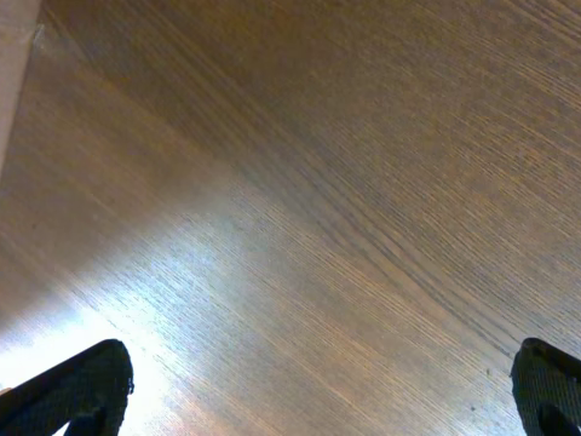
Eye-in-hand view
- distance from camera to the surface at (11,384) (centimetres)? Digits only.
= 47.6
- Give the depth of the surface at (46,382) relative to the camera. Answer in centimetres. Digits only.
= 7.4
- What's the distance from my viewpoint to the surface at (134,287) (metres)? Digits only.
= 0.358
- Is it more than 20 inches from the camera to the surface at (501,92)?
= No.
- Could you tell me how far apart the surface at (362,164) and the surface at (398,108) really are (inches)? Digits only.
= 1.6
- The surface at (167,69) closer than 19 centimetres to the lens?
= No.
